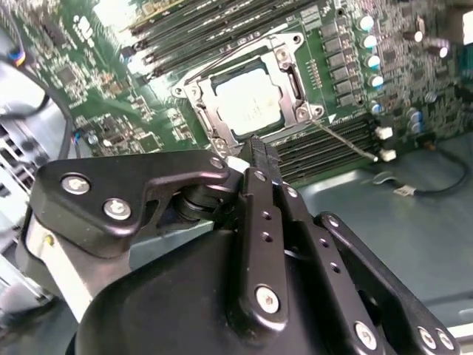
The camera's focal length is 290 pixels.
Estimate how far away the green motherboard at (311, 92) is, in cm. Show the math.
Actual span ≈ 30.4 cm
Endpoints: (59, 92), (454, 92)
Apparent span = 454 - 59 = 395 px
Distance from the camera = focal length * actual span / apparent span = 290 * 30.4 / 395 = 22.3 cm
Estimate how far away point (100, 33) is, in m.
0.21
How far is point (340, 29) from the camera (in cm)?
19.8
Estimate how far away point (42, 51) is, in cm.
21.4
